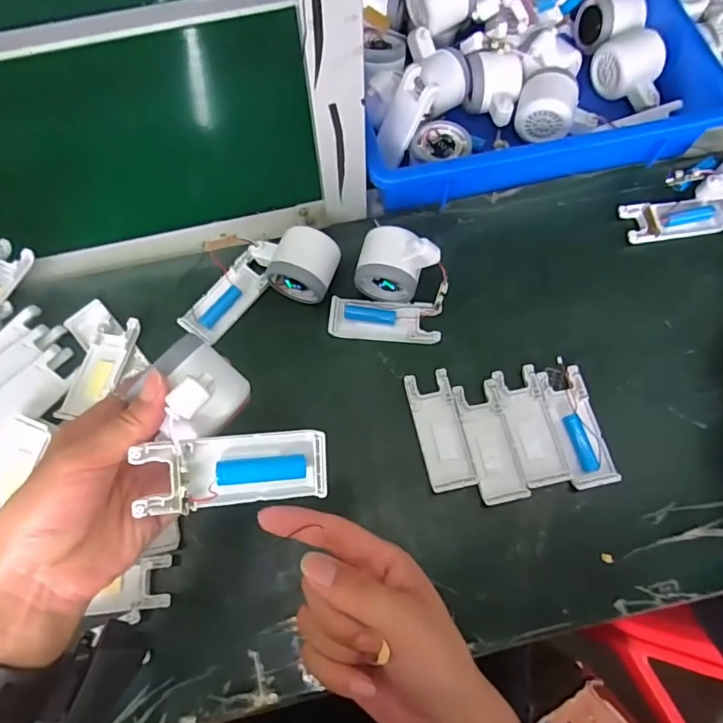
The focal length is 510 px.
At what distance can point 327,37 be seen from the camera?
1.089ft

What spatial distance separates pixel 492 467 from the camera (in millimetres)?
440

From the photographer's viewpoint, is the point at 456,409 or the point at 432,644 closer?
the point at 432,644

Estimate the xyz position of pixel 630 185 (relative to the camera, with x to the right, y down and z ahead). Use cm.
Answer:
(28.8, -18.8, 54.7)

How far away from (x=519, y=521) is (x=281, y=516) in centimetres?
22.6

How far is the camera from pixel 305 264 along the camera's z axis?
1.512 ft

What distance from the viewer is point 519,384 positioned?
18.35 inches

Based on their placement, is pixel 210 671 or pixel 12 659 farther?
pixel 210 671

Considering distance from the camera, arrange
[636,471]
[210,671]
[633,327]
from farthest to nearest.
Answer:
[633,327], [636,471], [210,671]

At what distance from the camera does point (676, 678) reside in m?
1.097

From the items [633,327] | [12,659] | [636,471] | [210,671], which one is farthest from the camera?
[633,327]

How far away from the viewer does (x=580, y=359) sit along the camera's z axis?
1.556 ft

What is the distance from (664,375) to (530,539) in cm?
19.8

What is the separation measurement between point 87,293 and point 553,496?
0.477 metres

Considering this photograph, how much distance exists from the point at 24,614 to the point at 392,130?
0.477 meters

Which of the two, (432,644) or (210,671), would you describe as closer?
(432,644)

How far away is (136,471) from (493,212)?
41.5cm

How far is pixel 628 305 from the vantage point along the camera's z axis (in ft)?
1.660

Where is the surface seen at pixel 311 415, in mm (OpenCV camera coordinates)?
(-46, 50, 473)

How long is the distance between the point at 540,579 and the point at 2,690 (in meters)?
0.360

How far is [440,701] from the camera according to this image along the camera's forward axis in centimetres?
27.0

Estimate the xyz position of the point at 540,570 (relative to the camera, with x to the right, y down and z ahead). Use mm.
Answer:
(146, 170, 415)

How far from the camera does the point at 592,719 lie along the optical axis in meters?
1.034
